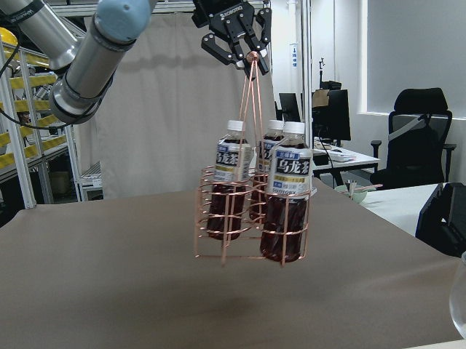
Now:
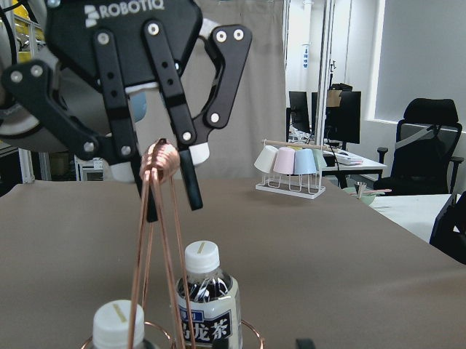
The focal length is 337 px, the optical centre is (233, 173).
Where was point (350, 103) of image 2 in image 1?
[338, 102]
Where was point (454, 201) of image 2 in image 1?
[439, 192]
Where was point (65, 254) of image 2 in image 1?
[71, 276]
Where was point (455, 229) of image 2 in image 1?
[443, 220]
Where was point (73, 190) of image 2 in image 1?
[75, 211]
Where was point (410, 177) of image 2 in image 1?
[405, 167]
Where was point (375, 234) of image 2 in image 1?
[364, 231]
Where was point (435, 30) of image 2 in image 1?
[418, 21]
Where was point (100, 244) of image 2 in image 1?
[103, 263]
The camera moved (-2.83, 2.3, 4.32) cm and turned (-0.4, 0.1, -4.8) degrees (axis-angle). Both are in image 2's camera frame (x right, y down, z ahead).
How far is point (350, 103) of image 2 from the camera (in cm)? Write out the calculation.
Same point in image 1: (338, 102)
Lens distortion: small
Without the rotation = (338, 102) rotated by (0.4, -0.1, 4.8) degrees = (343, 109)
Shift in x = 343 − 350 = -7 px, too small to triangulate
Depth by eye ≈ 211.1 cm
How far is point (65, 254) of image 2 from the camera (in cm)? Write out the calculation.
Same point in image 1: (71, 276)
Lens distortion: small
Without the rotation = (71, 276) rotated by (0.4, -0.1, 4.8) degrees = (63, 260)
Shift in y = 260 − 254 = 6 px, too small to triangulate
Depth by eye ≈ 73.7 cm
